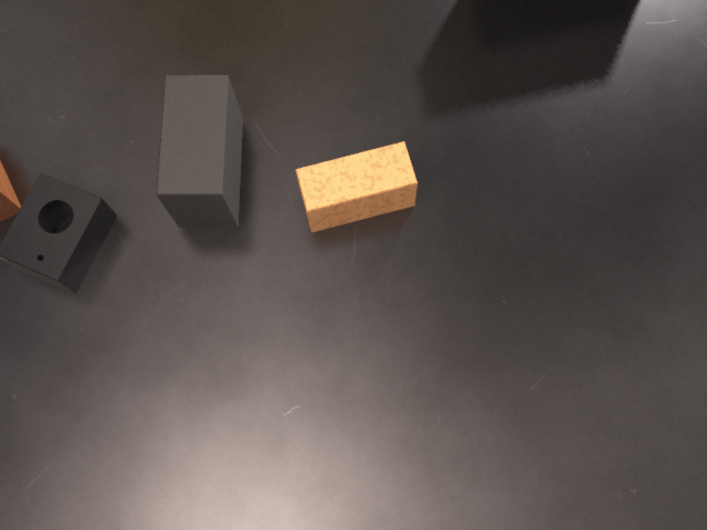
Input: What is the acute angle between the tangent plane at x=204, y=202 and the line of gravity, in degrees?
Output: 0
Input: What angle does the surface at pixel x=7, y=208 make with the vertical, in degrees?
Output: 0
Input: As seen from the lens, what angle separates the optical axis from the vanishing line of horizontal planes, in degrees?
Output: 74
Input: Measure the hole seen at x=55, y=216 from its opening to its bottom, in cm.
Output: 3.2
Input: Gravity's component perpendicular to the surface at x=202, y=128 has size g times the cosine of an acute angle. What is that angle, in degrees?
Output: 0
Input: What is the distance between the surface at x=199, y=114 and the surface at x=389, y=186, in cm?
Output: 12.8
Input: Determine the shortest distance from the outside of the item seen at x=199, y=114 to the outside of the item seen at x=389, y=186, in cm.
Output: 4.2
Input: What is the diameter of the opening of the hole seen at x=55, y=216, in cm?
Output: 2.3
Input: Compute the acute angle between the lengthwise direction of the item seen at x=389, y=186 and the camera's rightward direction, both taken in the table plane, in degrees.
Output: 15
